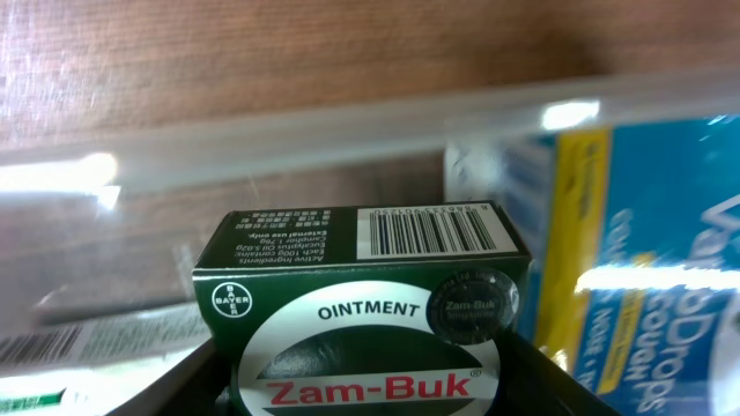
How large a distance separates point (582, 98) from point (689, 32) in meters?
0.055

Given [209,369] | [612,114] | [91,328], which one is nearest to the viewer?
[209,369]

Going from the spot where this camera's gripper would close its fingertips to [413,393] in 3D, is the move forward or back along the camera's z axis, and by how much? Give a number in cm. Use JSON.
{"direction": "back", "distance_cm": 2.0}

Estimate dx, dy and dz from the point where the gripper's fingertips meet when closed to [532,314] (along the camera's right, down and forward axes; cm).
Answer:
(4.4, -0.5, 0.5)

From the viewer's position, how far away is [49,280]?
0.465ft

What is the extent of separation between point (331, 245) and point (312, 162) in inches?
3.21

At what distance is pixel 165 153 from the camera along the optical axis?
13.5 centimetres

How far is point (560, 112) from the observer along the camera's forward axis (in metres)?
0.157

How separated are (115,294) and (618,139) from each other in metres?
0.177

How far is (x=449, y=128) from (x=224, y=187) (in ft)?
0.294

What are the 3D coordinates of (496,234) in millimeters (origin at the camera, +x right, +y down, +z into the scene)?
(24, 5, 73)

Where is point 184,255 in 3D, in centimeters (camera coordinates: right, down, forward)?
(-7.5, 1.9, 14.9)

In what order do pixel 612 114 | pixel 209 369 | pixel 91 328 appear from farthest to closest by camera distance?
pixel 612 114 → pixel 91 328 → pixel 209 369

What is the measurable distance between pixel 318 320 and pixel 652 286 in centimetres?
8.6

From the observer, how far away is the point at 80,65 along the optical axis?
122 millimetres

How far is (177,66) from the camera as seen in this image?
12.7 cm

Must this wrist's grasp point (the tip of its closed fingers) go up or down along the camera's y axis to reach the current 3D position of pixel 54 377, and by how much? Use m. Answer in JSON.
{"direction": "down", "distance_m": 0.020}

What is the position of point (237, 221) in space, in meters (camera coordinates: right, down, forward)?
(-0.028, 0.003, 0.079)

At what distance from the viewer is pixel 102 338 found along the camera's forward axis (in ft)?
0.441

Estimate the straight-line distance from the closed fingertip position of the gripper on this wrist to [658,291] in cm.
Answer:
7.6

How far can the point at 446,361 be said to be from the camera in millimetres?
73

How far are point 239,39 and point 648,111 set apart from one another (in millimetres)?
174

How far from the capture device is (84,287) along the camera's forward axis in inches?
5.71

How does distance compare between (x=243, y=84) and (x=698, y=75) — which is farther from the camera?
(x=698, y=75)

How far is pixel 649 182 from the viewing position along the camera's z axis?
8.6 cm

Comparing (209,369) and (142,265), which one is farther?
(142,265)

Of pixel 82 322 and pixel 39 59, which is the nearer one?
pixel 39 59
